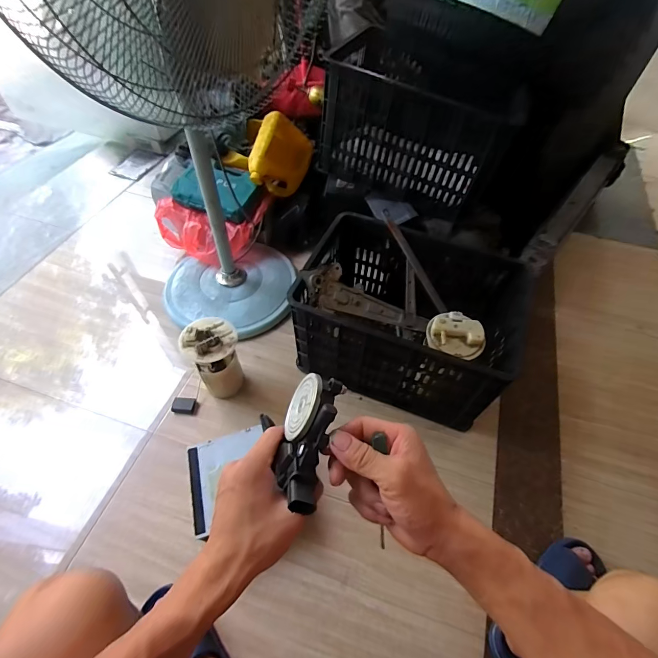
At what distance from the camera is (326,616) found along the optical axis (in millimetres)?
650

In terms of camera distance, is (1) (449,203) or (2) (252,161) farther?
(2) (252,161)

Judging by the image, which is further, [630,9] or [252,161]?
[252,161]

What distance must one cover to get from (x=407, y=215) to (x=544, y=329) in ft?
1.710

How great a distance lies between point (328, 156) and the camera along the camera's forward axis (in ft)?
3.299

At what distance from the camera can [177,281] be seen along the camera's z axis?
109.7 cm

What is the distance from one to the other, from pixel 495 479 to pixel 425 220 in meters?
0.696

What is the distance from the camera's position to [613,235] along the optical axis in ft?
4.481

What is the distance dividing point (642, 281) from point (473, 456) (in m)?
1.029

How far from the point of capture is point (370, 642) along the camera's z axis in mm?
635

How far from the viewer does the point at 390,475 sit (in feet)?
0.899

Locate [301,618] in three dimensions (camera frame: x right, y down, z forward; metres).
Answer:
(-0.052, 0.534, 0.647)

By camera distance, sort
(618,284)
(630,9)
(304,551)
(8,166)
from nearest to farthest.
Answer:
(304,551), (630,9), (618,284), (8,166)

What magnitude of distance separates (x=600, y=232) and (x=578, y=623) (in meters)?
1.553

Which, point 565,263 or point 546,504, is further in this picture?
point 565,263

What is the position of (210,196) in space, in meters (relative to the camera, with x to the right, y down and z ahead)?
(-0.270, -0.301, 0.838)

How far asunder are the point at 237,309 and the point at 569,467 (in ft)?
3.073

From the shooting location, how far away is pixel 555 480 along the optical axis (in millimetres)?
805

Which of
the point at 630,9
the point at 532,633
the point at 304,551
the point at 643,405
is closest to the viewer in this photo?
the point at 532,633

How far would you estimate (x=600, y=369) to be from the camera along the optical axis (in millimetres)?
1001

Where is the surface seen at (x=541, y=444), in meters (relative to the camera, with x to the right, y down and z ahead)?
(0.524, 0.285, 0.856)

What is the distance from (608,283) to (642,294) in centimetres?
12.8

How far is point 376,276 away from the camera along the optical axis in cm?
103.6
